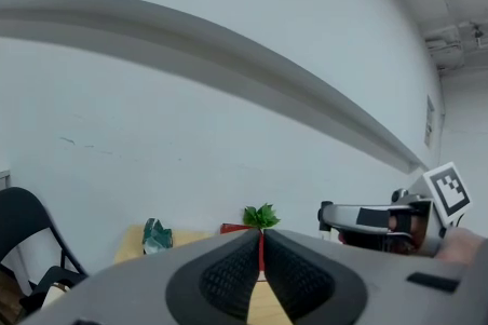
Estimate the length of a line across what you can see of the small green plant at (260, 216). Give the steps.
True size: about 15.5 cm
Opposite edges: (242, 219), (275, 215)
Size in the image = sqrt((275 - 242)^2 + (219 - 215)^2) = 33 px
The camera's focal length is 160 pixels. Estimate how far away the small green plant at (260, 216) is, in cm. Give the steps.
Depth = focal length * true size / size in the image = 160 * 15.5 / 33 = 75.2 cm
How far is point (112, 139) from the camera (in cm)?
47.5
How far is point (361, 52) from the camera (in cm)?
72.9
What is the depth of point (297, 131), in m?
0.790
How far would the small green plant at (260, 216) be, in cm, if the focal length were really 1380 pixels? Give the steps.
Depth = focal length * true size / size in the image = 1380 * 15.5 / 33 = 648.2 cm
